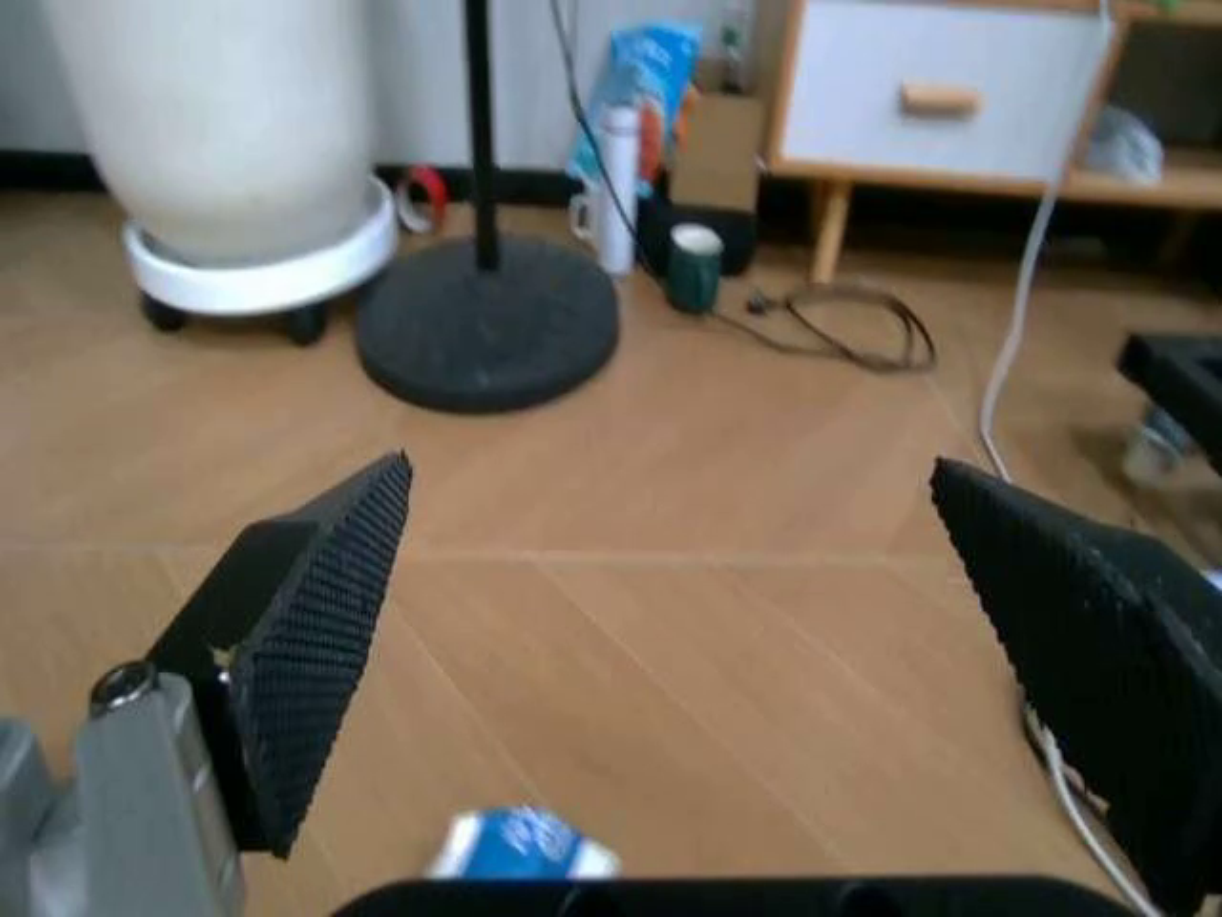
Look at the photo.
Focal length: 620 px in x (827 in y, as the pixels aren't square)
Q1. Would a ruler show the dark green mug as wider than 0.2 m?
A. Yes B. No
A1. B. No

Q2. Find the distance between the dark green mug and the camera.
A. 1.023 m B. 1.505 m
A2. A. 1.023 m

